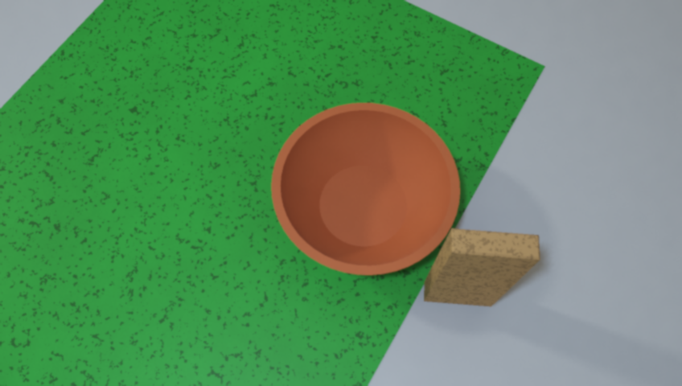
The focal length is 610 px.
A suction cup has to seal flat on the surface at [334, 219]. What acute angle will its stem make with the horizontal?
90 deg
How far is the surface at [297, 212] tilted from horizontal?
55 deg
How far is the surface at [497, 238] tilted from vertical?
90 deg
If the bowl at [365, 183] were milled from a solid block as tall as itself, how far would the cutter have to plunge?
2.8 centimetres
